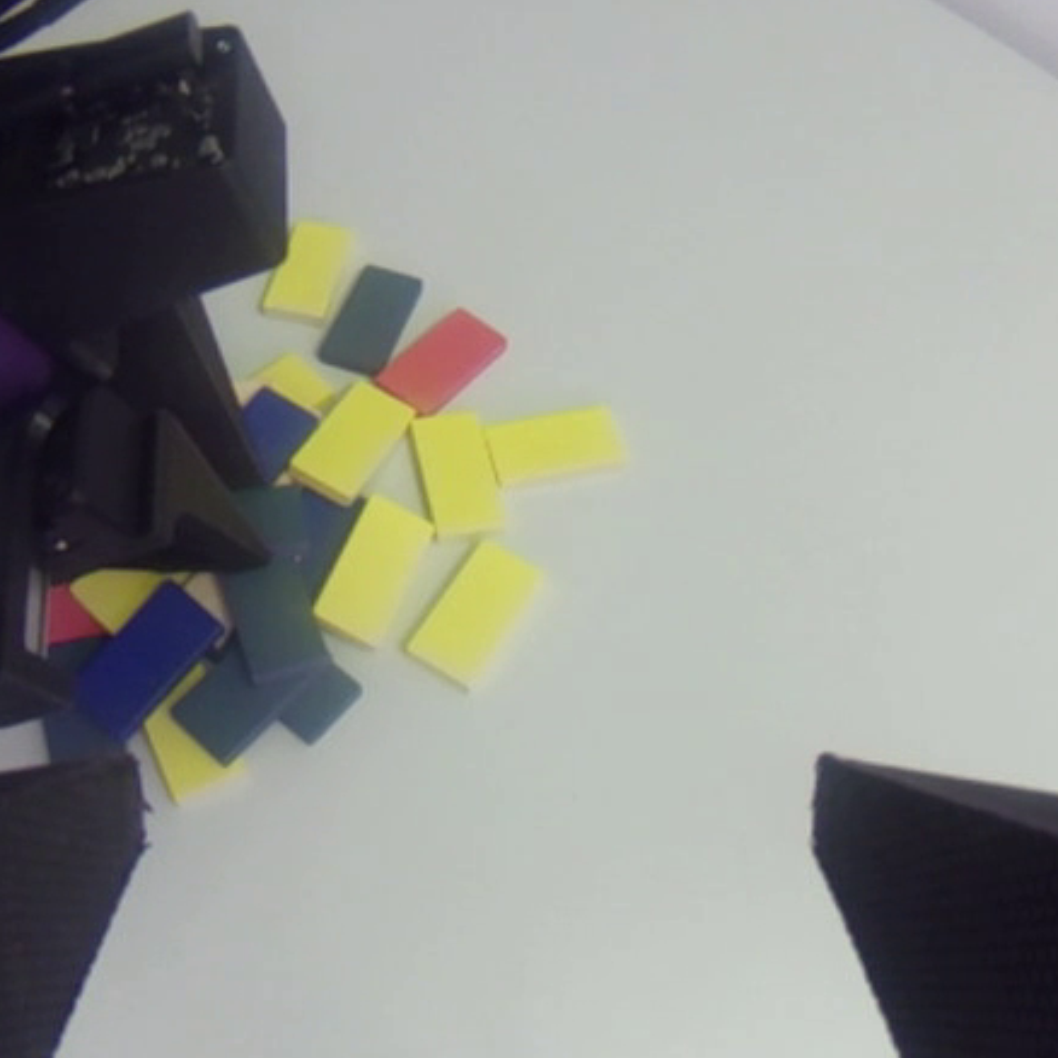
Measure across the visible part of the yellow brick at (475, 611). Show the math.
Physical size ≈ 4.0 cm
Opposite edges: (437, 670), (515, 553)
Size in pixels = √((515 − 437)² + (670 − 553)²) = 141 px
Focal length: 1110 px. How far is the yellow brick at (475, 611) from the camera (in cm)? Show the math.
Distance = focal length × physical size ÷ size in pixels = 1110 × 4.0 ÷ 141 = 31.5 cm
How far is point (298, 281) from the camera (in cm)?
36.5
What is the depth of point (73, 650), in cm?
29.0
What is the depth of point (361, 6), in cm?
46.1
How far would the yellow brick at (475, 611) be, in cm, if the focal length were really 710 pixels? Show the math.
Distance = focal length × physical size ÷ size in pixels = 710 × 4.0 ÷ 141 = 20.1 cm
